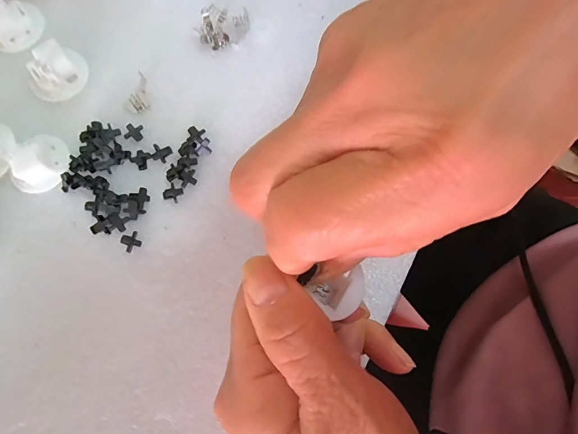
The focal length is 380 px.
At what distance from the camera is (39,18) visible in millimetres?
222

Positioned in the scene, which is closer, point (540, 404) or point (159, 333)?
point (159, 333)

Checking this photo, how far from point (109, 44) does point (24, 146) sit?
0.248 feet

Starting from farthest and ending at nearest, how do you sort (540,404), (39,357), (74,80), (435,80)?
1. (540,404)
2. (74,80)
3. (39,357)
4. (435,80)

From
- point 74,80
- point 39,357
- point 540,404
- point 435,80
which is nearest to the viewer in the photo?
point 435,80

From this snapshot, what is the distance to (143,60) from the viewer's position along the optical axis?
8.55 inches

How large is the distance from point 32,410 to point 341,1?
0.888 feet

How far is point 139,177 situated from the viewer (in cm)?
20.0

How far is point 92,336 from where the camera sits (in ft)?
0.617

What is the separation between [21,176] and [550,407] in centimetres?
33.1

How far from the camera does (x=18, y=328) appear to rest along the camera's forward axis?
18.9 centimetres

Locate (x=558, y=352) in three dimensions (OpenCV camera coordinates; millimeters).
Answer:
(176, 89, 248)

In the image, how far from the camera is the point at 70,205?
198 mm

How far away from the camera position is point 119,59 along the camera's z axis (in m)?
0.218

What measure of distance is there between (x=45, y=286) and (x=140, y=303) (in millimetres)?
49

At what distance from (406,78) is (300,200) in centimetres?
3.5

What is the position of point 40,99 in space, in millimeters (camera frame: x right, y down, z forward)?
(-139, -66, 212)

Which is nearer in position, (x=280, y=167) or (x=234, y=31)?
(x=280, y=167)

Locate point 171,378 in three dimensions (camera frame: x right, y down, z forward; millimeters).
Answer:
(-57, 78, 183)

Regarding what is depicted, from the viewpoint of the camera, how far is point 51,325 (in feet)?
0.622

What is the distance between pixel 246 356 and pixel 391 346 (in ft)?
0.219

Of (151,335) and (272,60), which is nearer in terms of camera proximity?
(151,335)

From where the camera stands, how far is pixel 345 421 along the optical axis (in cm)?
10.9
